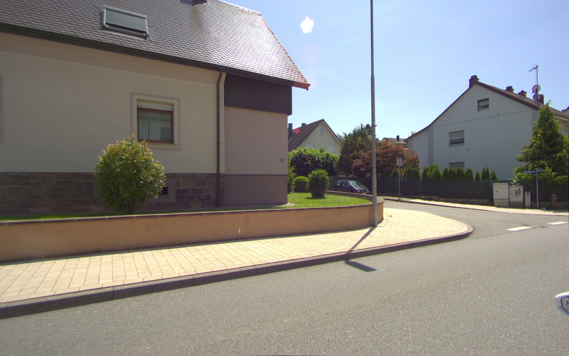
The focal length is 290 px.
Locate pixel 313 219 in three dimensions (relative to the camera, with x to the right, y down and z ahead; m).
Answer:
(0.73, 1.01, 7.93)

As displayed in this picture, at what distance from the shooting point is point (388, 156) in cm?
2671

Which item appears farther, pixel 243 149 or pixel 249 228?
pixel 243 149

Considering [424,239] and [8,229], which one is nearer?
[8,229]

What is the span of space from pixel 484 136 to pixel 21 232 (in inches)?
1242

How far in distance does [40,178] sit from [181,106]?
4.26 m

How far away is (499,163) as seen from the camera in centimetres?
2551

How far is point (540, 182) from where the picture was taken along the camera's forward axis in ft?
62.2

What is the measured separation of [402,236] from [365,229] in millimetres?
1185

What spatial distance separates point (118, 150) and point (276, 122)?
6.46 meters

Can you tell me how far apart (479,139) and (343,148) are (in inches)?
495

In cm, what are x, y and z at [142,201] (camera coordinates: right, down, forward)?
(-364, 52, 735)

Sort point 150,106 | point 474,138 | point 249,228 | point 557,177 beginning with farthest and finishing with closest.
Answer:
1. point 474,138
2. point 557,177
3. point 150,106
4. point 249,228

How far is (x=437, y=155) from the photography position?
3035cm

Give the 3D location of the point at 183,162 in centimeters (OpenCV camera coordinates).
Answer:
(-340, -56, 964)

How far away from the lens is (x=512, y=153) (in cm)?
2471

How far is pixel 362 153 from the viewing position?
1132 inches

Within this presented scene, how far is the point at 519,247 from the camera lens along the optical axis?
6724 mm

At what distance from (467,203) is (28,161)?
21462 millimetres

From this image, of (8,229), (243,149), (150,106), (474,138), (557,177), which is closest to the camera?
(8,229)

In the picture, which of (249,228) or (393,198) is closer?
(249,228)

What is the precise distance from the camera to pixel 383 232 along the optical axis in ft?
25.5

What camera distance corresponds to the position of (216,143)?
10.1 meters
